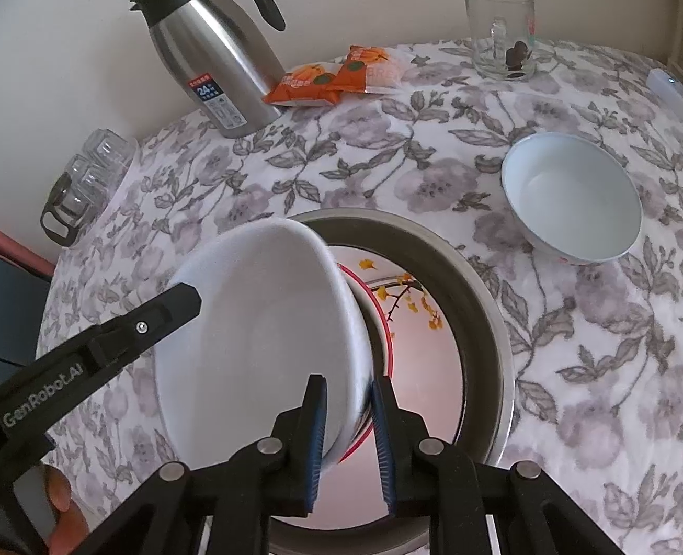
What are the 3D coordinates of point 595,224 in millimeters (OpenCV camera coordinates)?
(199, -46, 193)

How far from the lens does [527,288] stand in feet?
0.698

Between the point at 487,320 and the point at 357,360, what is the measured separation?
0.099m

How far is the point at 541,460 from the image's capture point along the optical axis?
0.163m

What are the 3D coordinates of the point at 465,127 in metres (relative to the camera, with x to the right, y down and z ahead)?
(0.126, -0.155, 0.288)

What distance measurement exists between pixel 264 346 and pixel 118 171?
58.5 centimetres

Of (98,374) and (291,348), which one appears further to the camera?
(291,348)

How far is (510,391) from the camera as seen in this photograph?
142mm

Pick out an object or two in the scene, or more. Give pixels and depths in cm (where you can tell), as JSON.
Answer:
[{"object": "patterned plate", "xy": [410, 308], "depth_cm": 19.0}, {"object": "metal basin", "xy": [488, 318], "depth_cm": 16.0}, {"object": "tablecloth", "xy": [624, 350]}]

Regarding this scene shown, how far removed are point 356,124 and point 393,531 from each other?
0.368 m

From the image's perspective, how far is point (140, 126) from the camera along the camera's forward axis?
546mm

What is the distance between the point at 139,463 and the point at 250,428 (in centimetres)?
26.5

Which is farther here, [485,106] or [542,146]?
[485,106]

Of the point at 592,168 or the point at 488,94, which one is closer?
the point at 592,168

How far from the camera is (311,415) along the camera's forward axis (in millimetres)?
89

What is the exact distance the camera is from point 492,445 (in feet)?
0.442

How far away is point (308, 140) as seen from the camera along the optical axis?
13.79 inches

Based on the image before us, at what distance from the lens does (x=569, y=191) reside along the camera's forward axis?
0.206 m
